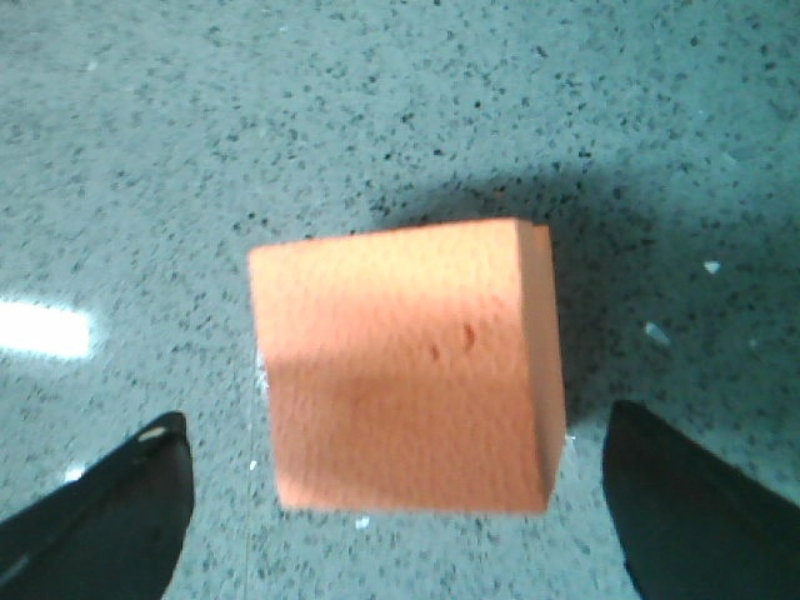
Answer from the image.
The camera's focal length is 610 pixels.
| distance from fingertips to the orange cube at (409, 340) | 2 centimetres |
